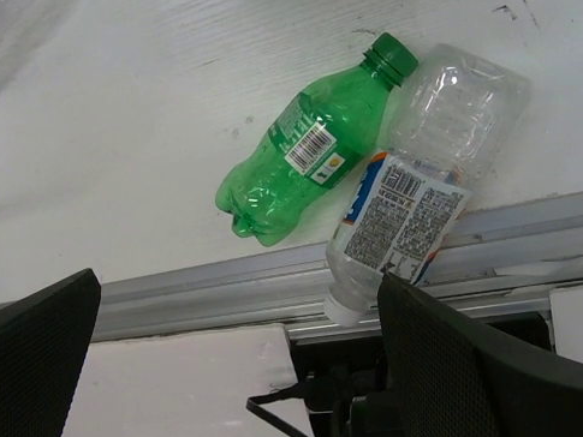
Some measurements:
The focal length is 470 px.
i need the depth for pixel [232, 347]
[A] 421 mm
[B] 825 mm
A
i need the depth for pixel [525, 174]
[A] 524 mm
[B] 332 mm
B
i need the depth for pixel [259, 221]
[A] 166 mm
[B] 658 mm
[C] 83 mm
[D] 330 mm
D
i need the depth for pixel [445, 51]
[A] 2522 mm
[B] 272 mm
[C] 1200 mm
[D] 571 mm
B
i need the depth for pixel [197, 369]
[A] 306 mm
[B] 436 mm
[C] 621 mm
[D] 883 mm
B
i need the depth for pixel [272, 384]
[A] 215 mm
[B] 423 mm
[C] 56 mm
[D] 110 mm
B
